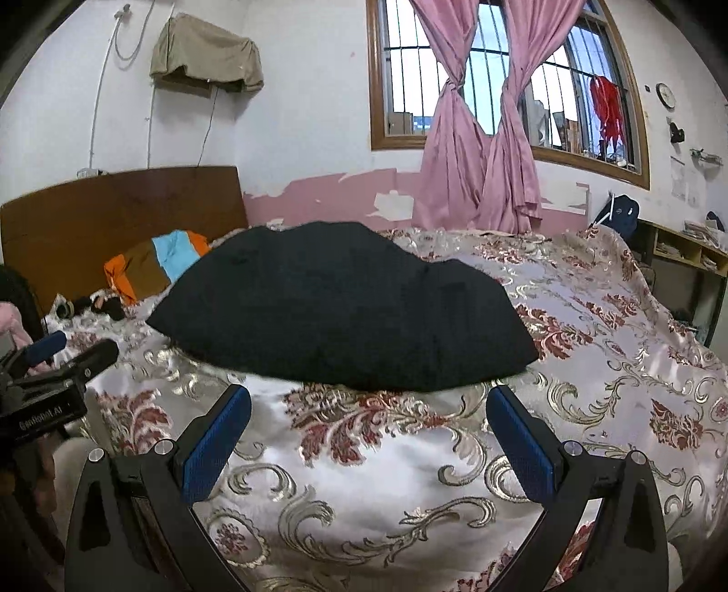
I'd like the distance from the camera to the floral bedspread at (592, 364). [m] Tell me briefly.

Somewhere near 0.287 meters.

When you look at this photo, can you tell me which of the two, pixel (401, 148) or pixel (456, 333), is positioned farther away from the camera that took it? Tell me briefly.

The more distant is pixel (401, 148).

Which is closer to where the photo was taken from, pixel (572, 154) or pixel (277, 75)? Tell me briefly.

Should be pixel (572, 154).

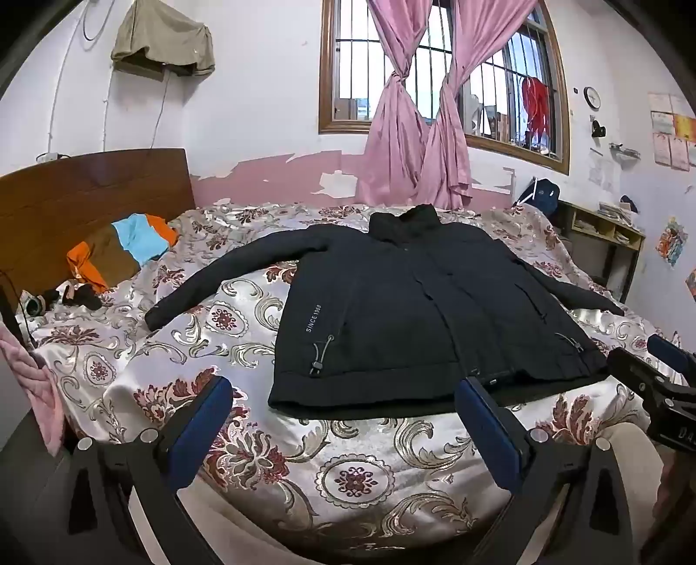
I'd like the distance from the camera to the bed at (357, 478). [m] Tell me briefly.

Somewhere near 0.235 meters.

When you look at this photo, can you tell me which of the two, the pink curtains at (418, 144) or pixel (421, 246), is positioned farther away from the camera that took it? Tell me briefly.

The more distant is the pink curtains at (418, 144).

Which is closer to where the photo was taken from, pixel (367, 521) or the big dark jacket at (418, 313)? Tell me briefly.

Should be pixel (367, 521).

